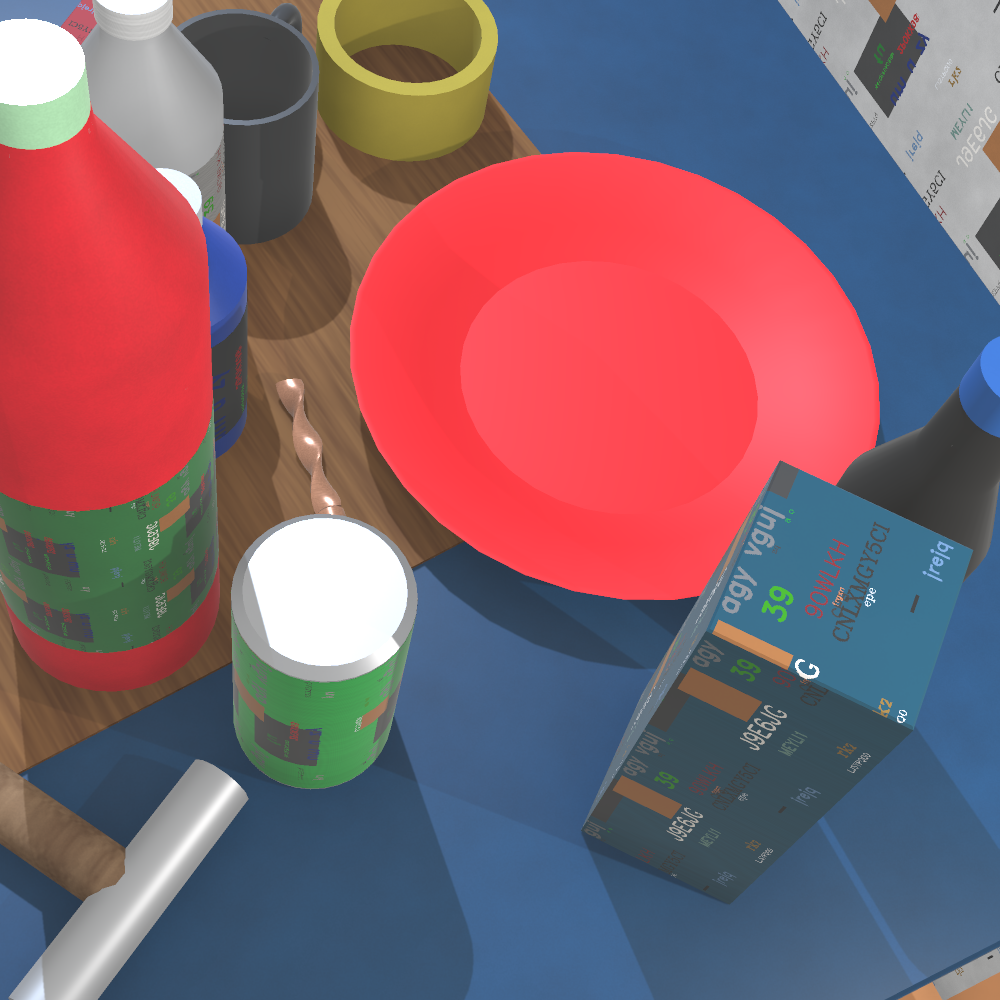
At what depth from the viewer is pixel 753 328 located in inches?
30.07

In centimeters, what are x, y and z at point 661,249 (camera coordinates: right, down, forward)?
(8.3, -12.9, 77.9)

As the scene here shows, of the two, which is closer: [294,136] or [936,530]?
[936,530]

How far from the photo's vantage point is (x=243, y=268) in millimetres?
615

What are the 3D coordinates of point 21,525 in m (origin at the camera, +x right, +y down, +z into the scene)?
(-0.161, 0.009, 0.510)

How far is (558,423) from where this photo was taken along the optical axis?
2.369ft

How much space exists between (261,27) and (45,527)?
1.048 feet

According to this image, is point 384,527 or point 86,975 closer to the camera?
point 86,975

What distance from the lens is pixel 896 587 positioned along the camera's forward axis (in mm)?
474

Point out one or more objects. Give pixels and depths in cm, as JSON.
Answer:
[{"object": "box", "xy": [780, 684], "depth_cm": 46.4}, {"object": "can", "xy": [319, 647], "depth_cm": 52.2}]

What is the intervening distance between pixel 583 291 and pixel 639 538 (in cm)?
14.4

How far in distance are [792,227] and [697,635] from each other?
391mm

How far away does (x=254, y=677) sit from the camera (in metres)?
0.541

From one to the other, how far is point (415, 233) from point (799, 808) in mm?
354

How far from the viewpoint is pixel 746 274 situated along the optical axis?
0.774 meters

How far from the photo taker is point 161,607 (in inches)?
22.76

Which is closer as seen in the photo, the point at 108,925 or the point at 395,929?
the point at 108,925

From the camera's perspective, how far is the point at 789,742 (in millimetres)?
490
